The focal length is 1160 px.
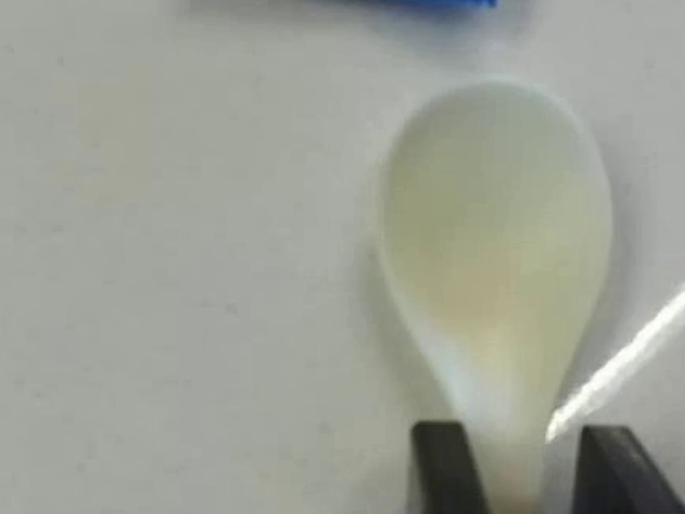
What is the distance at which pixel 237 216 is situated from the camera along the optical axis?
0.18 m

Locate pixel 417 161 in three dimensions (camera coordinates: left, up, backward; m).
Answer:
(-0.012, 0.015, -0.189)

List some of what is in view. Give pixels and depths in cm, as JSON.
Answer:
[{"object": "pale cream spoon", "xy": [498, 189], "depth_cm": 18.9}]

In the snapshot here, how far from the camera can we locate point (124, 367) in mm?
176

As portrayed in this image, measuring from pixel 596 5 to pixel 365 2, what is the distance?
39mm

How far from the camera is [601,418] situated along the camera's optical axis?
180 mm

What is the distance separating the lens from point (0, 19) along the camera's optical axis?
192 mm

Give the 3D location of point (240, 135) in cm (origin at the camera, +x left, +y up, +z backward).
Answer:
(1.6, 1.9, -18.9)

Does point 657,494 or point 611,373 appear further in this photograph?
point 611,373

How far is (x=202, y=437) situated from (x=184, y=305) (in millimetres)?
21

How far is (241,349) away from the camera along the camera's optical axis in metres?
0.18

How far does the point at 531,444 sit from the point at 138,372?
0.200 ft

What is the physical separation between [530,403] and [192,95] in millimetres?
73

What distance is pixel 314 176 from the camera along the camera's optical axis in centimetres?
18.8

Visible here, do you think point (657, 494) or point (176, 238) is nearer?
point (657, 494)

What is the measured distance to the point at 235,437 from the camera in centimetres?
17.4

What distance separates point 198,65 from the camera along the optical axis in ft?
0.63
